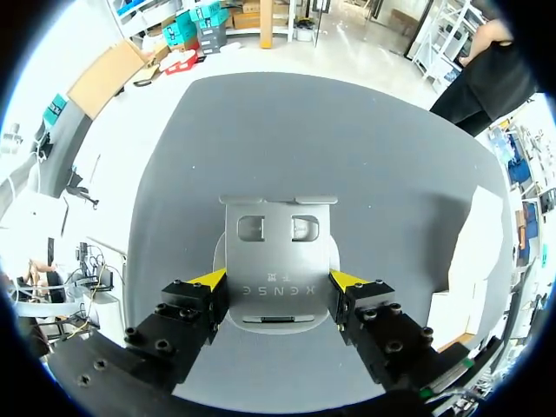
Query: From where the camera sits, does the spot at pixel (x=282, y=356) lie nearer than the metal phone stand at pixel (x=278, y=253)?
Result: Nope
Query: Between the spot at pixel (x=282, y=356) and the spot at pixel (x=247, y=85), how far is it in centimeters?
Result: 47.5 centimeters
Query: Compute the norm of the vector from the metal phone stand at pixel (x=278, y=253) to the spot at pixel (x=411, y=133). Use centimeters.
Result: 38.5 centimeters
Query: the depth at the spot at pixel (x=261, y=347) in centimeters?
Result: 19.2 centimeters
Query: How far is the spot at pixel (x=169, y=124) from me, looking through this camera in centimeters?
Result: 28.7 centimeters
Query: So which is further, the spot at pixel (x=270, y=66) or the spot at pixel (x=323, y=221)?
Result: The spot at pixel (x=270, y=66)
